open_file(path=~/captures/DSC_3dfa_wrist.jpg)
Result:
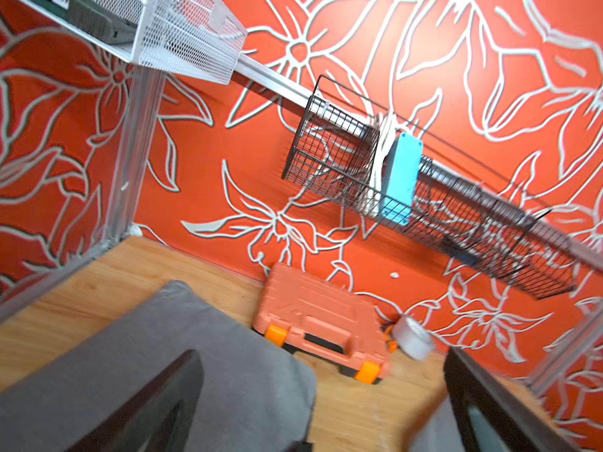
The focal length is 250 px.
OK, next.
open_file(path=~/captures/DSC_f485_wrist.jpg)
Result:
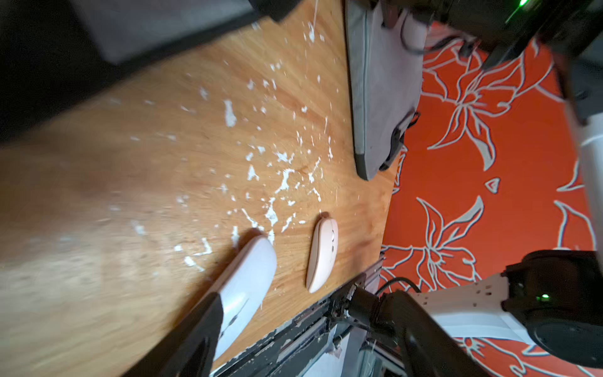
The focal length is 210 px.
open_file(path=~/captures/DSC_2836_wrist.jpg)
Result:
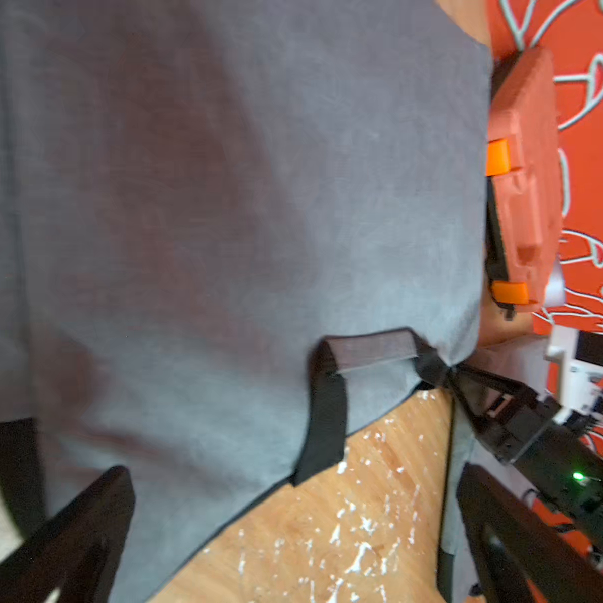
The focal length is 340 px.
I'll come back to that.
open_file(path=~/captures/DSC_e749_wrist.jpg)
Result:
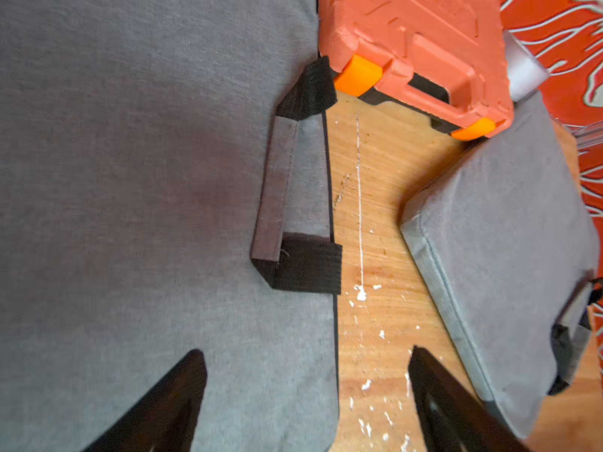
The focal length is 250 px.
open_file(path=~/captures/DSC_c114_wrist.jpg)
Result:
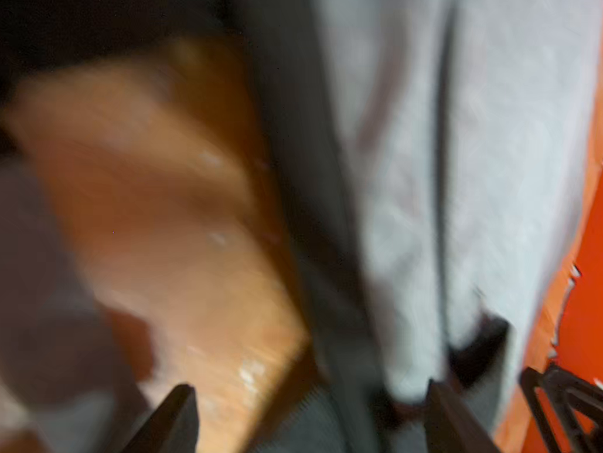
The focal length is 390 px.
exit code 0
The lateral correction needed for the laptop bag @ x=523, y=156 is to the right.
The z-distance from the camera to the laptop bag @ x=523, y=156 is 0.145 m.
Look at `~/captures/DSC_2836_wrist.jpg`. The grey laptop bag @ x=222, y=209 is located 0.098 m from the end effector's fingertips.
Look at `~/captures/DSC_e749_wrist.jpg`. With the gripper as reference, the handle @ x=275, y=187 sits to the left.
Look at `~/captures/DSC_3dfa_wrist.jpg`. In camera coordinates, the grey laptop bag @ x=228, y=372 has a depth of 0.353 m.
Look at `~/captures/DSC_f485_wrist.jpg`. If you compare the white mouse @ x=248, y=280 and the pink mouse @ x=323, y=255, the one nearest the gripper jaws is the white mouse.
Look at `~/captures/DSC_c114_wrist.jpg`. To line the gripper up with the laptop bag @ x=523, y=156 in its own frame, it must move 0.031 m up.
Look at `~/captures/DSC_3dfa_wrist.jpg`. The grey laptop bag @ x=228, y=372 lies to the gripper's left.
